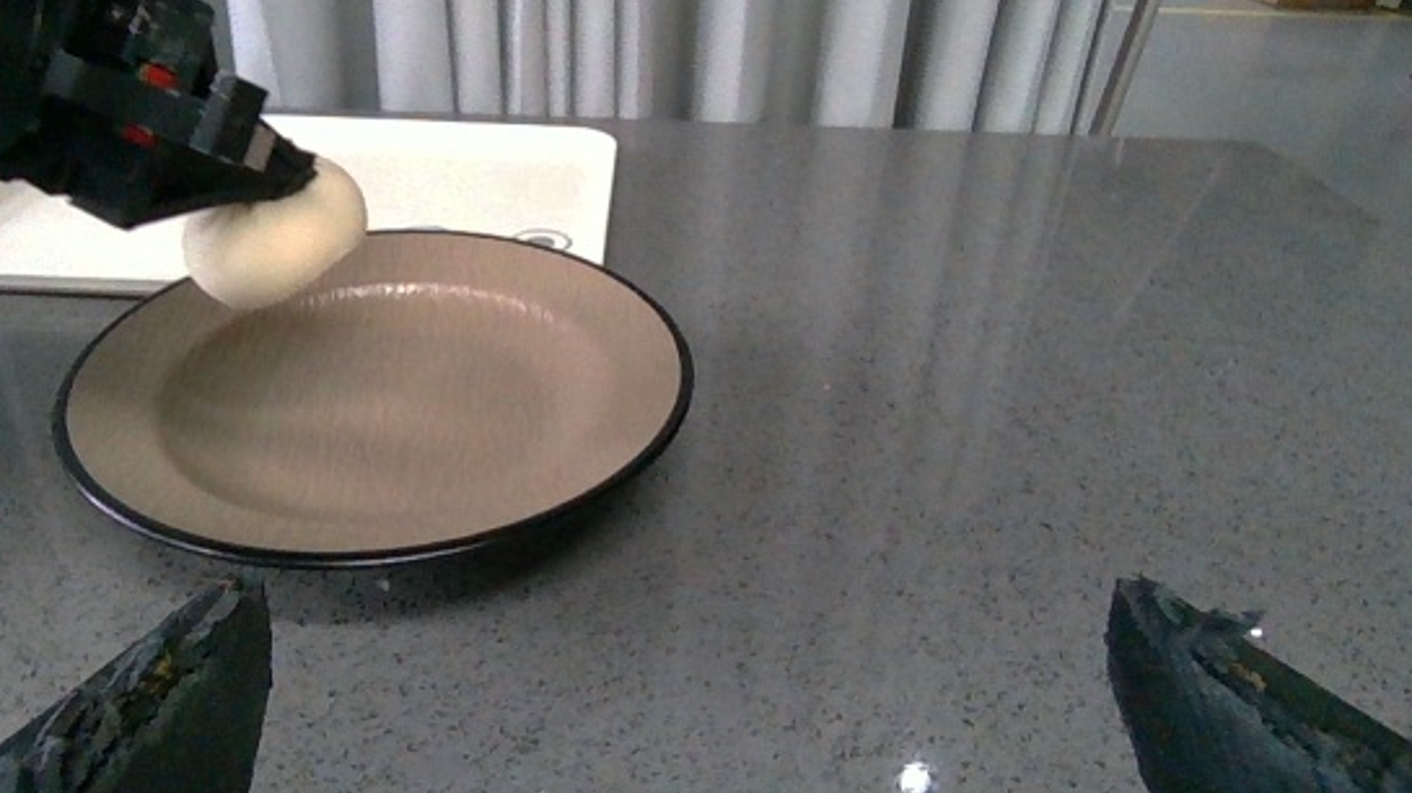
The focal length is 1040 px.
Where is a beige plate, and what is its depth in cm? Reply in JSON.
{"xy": [459, 387], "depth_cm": 40.1}
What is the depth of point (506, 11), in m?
0.745
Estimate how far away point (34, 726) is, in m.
0.077
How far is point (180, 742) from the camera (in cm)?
8.2
